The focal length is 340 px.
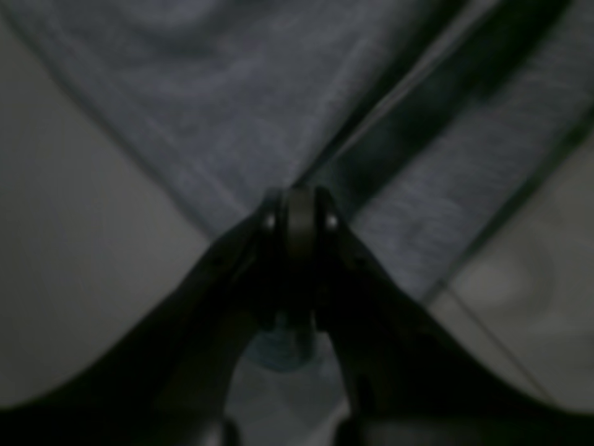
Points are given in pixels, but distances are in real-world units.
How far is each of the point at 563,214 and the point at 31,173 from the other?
34.4 centimetres

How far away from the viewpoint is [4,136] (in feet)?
0.83

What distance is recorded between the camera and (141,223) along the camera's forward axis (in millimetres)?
223

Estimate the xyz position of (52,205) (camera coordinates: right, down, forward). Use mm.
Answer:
(-176, -13, 240)

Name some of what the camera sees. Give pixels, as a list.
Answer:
- grey cloth (215,111)

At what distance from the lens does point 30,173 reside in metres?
0.25

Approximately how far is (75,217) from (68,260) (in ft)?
0.10

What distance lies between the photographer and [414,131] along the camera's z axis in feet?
0.57

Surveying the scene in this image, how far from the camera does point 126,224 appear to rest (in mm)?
225

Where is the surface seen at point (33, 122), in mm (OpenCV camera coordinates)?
(-197, -75, 248)

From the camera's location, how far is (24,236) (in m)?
0.24

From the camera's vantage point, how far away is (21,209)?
9.70 inches

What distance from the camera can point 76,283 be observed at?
0.764ft

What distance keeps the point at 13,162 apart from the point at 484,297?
333 mm
